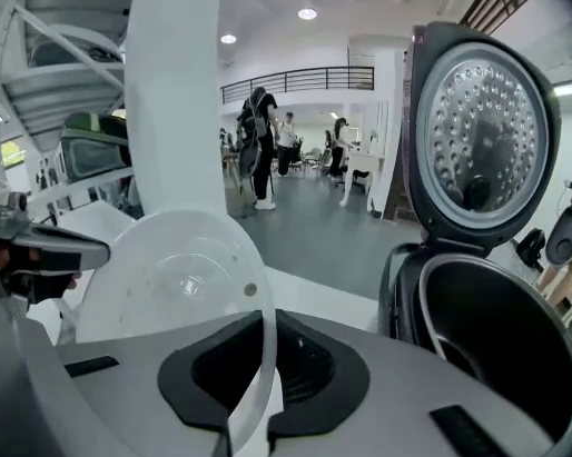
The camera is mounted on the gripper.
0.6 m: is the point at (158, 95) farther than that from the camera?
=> No
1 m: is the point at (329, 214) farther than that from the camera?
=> Yes
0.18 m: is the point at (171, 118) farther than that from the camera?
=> Yes
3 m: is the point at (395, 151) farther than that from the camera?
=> No
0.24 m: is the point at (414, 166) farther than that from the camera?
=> No
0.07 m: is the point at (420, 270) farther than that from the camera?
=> Yes
